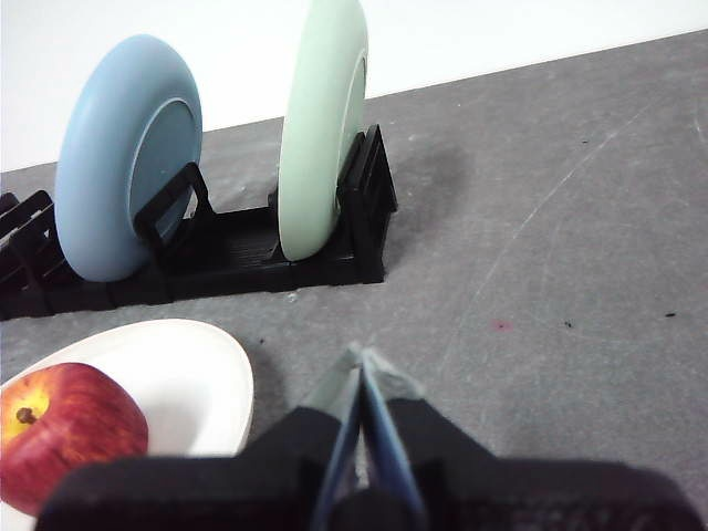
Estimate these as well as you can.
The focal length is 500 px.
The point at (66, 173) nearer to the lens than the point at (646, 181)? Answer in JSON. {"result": true}
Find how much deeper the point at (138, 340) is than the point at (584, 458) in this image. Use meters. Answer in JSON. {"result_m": 0.122}
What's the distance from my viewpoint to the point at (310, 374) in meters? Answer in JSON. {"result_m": 0.309}
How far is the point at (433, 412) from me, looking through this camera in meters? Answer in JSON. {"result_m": 0.093}
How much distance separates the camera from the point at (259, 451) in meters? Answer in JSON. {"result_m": 0.077}
